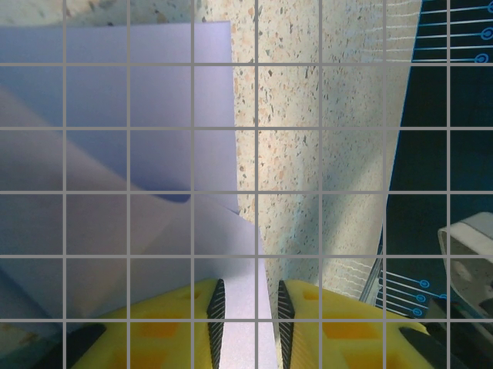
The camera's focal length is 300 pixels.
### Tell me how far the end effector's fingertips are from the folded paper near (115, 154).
5.8 centimeters

